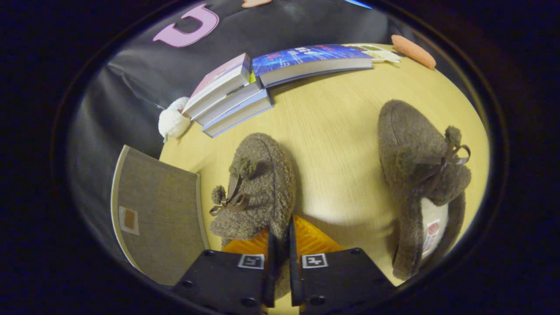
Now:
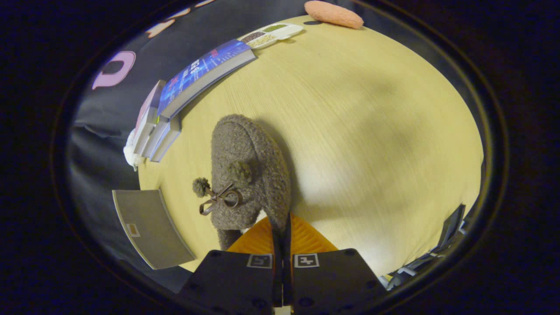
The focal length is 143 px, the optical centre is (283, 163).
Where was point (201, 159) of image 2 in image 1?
[324, 140]
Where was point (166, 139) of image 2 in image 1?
[246, 109]
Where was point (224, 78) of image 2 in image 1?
[340, 73]
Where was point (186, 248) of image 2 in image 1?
hidden
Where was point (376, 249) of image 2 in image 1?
out of view
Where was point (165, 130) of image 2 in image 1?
[252, 97]
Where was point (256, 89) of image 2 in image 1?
[386, 93]
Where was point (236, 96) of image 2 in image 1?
[367, 91]
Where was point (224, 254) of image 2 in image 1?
on the gripper
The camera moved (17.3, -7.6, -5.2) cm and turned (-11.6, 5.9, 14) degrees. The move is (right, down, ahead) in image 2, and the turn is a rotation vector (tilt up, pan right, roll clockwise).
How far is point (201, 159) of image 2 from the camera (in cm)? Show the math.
Match in image 1: (324, 140)
Lens distortion: too large to triangulate
Depth ~ 23.3 cm
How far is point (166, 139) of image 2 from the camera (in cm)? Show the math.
Match in image 1: (246, 109)
Lens distortion: too large to triangulate
Depth ~ 26.5 cm
